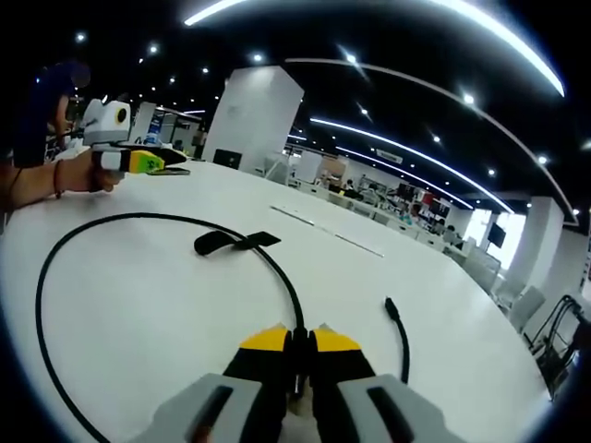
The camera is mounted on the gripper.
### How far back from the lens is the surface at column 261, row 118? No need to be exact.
248 cm

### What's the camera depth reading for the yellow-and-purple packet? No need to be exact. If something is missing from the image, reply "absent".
absent

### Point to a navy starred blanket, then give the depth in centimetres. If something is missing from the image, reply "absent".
absent

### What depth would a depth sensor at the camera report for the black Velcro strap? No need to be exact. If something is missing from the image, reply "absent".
18 cm

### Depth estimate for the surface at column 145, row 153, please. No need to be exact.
16 cm

